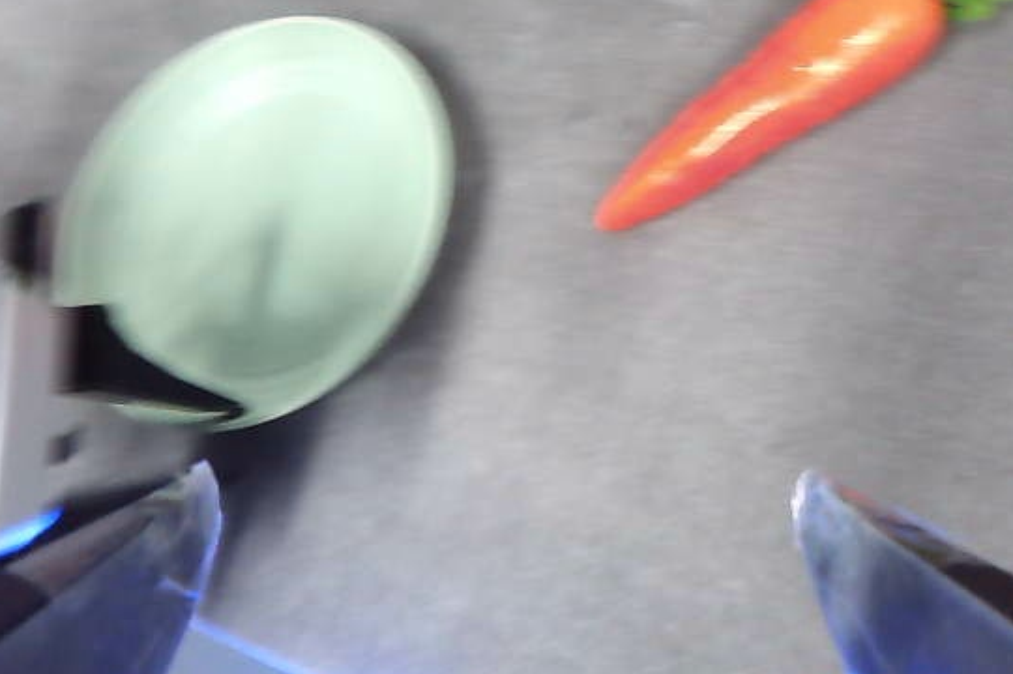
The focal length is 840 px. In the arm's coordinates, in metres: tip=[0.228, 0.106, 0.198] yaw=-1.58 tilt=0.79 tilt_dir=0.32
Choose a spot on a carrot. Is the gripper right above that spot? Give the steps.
Carrot: at (779, 73)
Spot straight below the gripper: (668, 587)
Error right in the picture ≈ 0.055 m
Error up in the picture ≈ 0.176 m
Picture right, in the arm's axes = (cos(yaw), sin(yaw)) = (cos(-1.58), sin(-1.58)) = (-0.009, -1.000)
Picture up, in the arm's axes = (-sin(yaw), cos(yaw)) = (1.000, -0.009)
Move = error right × picture right + error up × picture up = 0.055 × (-0.009, -1.000) + 0.176 × (1.000, -0.009) = (0.176, -0.057) m
Target = tip + move = (0.228, 0.106) + (0.176, -0.057) = (0.404, 0.049) m
Length of the move = √(0.176² + (-0.057)²) = 0.185 m
Lined up (within 0.02 m)? 0.185 ≥ 0.02, so no
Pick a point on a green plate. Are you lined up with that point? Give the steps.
Green plate: at (257, 205)
Spot straight below the gripper: (668, 587)
Error right in the picture ≈ -0.188 m
Error up in the picture ≈ 0.179 m
Picture right, in the arm's axes = (cos(yaw), sin(yaw)) = (cos(-1.58), sin(-1.58)) = (-0.009, -1.000)
Picture up, in the arm's axes = (-sin(yaw), cos(yaw)) = (1.000, -0.009)
Move = error right × picture right + error up × picture up = -0.188 × (-0.009, -1.000) + 0.179 × (1.000, -0.009) = (0.181, 0.186) m
Target = tip + move = (0.228, 0.106) + (0.181, 0.186) = (0.409, 0.292) m
Length of the move = √(0.181² + 0.186²) = 0.260 m
Lined up (within 0.02 m)? 0.260 ≥ 0.02, so no
